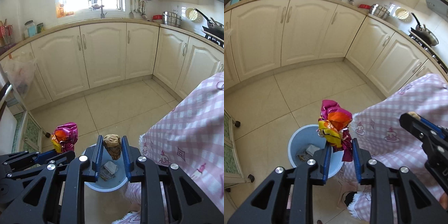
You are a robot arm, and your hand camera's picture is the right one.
- From where this photo was taken, how far away is the blue bin @ <298, 138>, in centimetres? Digits only.
= 46.3
- The crumpled snack wrapper @ <335, 126>: more than 30 centimeters from the lens or not? Yes or no?
= no
- Tell me how far into the scene the surface at <416, 153> sits, measured from the camera. Give it in centimetres. Digits only.
= 16.8
- How much more distant from the viewpoint is the surface at <298, 40> than the surface at <348, 148>, in centimetres? Digits only.
= 61.7
- At what distance from the camera does the surface at <292, 59> appear, in centimetres? Digits only.
= 87.6
- What's the difference between how far the surface at <371, 92> is and how far the surface at <256, 159> is from the camera, in centimetres? Digits only.
= 71.1
